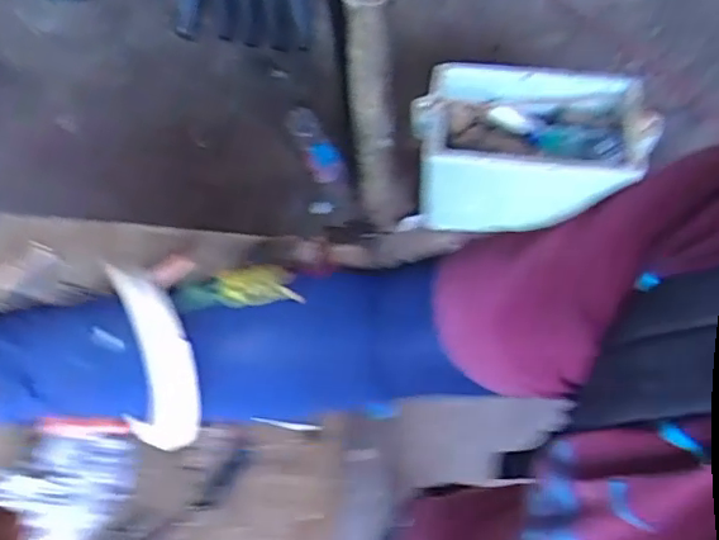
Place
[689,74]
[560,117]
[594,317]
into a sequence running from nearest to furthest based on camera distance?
[594,317], [560,117], [689,74]

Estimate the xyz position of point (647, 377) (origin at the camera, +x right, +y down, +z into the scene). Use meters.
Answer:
(0.111, 0.041, 0.272)

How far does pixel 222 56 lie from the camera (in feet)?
5.898

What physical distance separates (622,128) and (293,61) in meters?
0.829

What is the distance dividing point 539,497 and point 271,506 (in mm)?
563

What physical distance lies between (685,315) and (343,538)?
64.6 centimetres

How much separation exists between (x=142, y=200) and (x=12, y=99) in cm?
38.6

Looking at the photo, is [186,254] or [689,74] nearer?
[186,254]

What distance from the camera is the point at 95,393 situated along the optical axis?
333 millimetres

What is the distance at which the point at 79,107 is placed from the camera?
5.622 ft

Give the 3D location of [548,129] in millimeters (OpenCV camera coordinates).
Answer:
(382, -282, 1419)

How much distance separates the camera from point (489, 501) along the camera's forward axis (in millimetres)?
617

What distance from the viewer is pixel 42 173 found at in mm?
1770

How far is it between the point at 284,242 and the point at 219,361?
0.637 metres

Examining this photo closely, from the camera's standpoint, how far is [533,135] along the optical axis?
1.462 m

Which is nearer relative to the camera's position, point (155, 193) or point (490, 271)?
point (490, 271)

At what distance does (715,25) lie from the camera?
174.1 cm

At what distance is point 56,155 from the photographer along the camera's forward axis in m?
1.758

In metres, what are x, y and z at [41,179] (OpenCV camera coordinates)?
(-0.802, -0.228, 1.774)

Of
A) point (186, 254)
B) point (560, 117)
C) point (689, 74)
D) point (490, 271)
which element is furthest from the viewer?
point (689, 74)

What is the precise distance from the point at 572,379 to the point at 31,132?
1.687m

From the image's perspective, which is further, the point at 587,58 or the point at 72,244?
the point at 587,58

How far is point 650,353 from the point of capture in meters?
0.274
